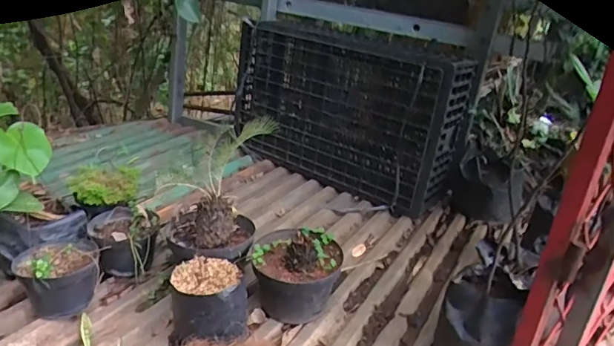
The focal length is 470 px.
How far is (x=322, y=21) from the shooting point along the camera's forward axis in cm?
182.4

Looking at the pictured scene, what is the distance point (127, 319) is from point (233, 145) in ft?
1.488

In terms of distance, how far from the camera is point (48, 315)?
981 millimetres

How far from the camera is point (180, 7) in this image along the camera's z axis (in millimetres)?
1418

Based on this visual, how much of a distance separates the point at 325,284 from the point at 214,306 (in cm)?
25.4

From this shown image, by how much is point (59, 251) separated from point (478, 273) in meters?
0.926

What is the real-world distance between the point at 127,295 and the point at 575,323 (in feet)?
3.155

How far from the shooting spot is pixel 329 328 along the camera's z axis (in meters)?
1.086

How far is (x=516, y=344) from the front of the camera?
0.895m

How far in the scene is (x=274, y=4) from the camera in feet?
6.398

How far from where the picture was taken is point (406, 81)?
4.868 feet

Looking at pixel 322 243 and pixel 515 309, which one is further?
pixel 322 243

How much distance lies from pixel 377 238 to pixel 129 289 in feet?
2.443

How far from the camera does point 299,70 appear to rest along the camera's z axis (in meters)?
1.719

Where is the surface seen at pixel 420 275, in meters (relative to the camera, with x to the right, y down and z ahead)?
(0.324, 0.292, 1.351)

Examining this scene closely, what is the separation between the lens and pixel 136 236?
115.7 centimetres

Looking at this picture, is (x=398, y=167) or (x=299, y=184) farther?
(x=299, y=184)

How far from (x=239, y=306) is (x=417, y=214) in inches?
34.39

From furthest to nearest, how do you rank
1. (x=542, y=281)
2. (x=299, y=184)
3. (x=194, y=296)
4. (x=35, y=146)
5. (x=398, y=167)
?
(x=299, y=184), (x=398, y=167), (x=35, y=146), (x=194, y=296), (x=542, y=281)

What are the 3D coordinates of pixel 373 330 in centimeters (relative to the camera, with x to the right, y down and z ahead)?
(15.5, 36.9, 110.3)

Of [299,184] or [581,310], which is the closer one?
[581,310]

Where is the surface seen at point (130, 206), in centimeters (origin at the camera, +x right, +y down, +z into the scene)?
(-45.1, 8.4, 120.7)

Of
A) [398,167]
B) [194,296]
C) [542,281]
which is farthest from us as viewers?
[398,167]
